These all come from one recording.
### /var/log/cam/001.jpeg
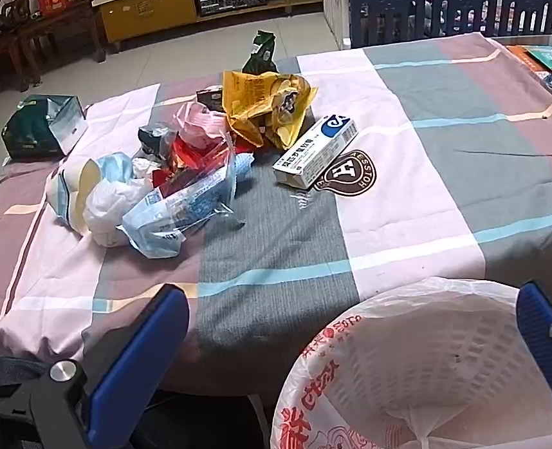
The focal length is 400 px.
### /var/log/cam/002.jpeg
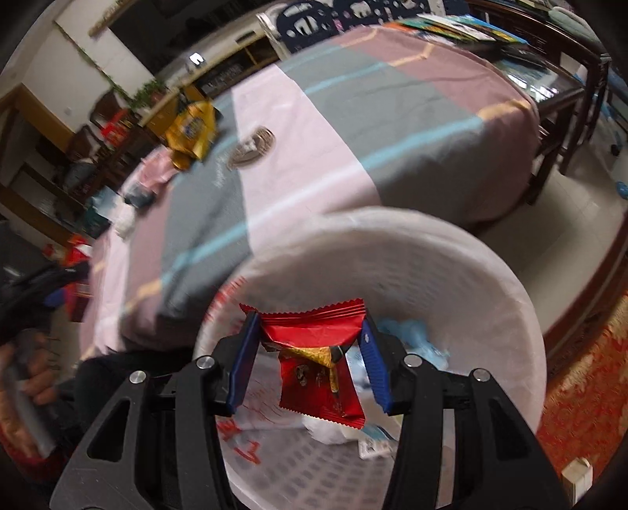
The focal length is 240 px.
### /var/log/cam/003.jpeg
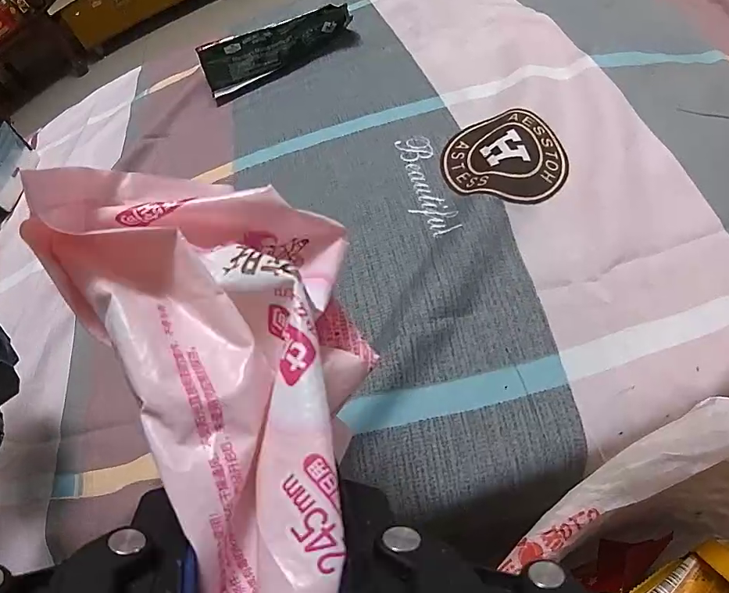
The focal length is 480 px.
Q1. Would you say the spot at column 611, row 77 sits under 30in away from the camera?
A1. Yes.

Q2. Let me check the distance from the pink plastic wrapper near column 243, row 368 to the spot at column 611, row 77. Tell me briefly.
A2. Somewhere around 13.8in.

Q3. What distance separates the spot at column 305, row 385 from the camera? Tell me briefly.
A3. About 3.5in.

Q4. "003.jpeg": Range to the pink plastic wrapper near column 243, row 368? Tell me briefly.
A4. Roughly 3.4in.

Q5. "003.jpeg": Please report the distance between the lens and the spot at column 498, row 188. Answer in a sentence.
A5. The depth is 10.4in.

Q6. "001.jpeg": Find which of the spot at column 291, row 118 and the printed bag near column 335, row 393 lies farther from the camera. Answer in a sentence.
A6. The spot at column 291, row 118 sits farther back.

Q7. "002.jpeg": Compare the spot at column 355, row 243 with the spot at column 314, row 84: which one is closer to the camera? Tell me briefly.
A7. the spot at column 355, row 243

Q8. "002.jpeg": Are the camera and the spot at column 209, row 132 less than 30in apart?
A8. Yes.

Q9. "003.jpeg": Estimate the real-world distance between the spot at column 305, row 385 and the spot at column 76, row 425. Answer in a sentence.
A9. I get 8.8in.

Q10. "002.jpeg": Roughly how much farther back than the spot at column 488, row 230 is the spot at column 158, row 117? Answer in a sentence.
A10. My estimate is 46.0in.

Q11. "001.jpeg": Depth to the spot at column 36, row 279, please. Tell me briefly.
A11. Maybe 17.1in.

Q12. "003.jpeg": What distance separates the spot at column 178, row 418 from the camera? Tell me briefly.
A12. Roughly 3.2in.

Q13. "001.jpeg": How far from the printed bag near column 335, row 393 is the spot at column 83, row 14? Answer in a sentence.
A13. I'd say 102.1in.

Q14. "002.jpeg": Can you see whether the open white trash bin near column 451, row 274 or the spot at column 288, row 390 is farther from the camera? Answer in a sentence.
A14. The open white trash bin near column 451, row 274 is the farther one.

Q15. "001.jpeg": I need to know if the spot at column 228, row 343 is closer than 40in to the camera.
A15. Yes.

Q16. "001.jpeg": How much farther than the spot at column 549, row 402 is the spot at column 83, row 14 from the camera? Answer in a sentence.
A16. The gap is 69.4in.

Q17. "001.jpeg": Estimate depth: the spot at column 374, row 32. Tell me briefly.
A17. Estimated at 63.0in.

